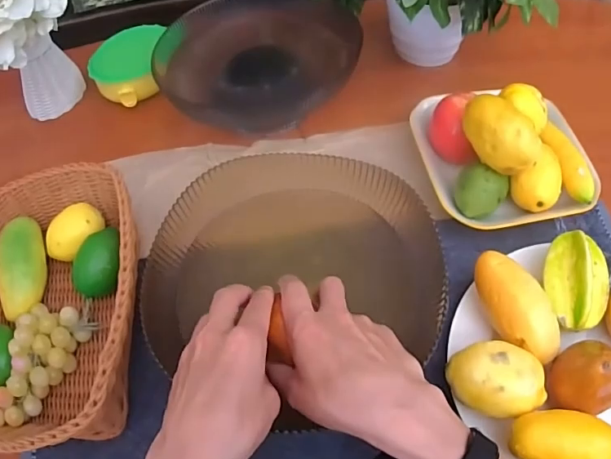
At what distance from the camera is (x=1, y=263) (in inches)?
17.85

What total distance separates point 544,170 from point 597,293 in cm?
13.9

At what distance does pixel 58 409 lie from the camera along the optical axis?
43.2 centimetres

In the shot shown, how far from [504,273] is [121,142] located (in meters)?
0.509

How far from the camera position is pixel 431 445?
28.4cm

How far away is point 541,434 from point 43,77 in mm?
741

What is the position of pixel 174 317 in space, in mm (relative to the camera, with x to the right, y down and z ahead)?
(-124, 82, 458)

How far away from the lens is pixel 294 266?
46.3 cm

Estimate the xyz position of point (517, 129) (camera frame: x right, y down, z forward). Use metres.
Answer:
(0.200, -0.096, 0.442)

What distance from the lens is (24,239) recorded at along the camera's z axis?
0.481 meters

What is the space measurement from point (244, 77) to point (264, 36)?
0.078 m

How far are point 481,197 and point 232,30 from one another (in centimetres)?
37.7

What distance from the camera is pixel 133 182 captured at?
22.81 inches

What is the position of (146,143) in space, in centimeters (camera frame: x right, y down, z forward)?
(-21.3, -11.2, 63.9)

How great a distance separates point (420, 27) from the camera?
64.4cm

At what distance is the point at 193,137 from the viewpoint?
0.629 metres

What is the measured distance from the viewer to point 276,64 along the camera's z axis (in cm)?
57.9
